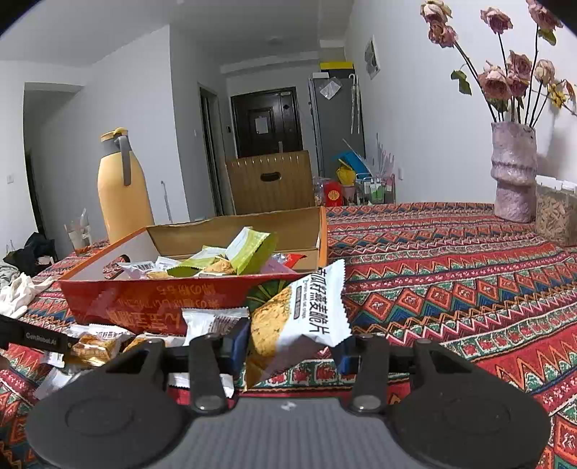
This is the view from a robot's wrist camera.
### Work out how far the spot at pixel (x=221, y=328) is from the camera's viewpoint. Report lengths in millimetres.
about 197 mm

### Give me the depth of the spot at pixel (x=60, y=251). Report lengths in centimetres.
about 302.3 cm

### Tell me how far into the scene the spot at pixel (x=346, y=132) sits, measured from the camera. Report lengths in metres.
about 2.756 m

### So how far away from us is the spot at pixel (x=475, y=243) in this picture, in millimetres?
about 382 mm

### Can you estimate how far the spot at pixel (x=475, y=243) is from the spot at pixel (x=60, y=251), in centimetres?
about 468.4 cm

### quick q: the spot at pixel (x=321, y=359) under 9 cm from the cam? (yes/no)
no

